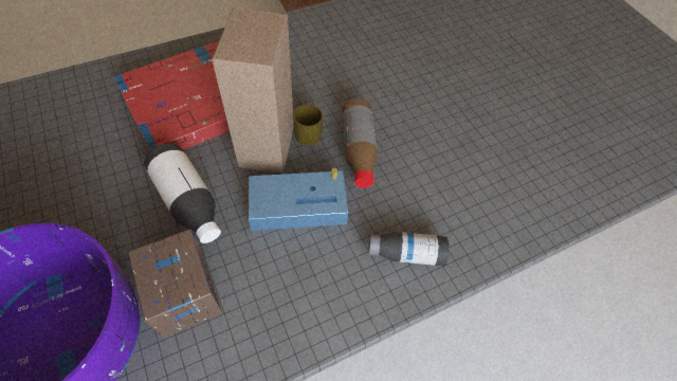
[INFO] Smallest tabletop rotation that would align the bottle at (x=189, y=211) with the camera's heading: 40°
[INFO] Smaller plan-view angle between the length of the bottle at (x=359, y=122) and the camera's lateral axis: 87°
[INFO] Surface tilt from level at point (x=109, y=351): 88°
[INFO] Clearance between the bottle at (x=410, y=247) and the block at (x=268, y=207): 4.2 centimetres
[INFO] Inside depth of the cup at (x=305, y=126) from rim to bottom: 4.5 centimetres
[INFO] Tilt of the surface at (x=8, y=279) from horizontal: 81°
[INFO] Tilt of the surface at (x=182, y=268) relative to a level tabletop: 0°
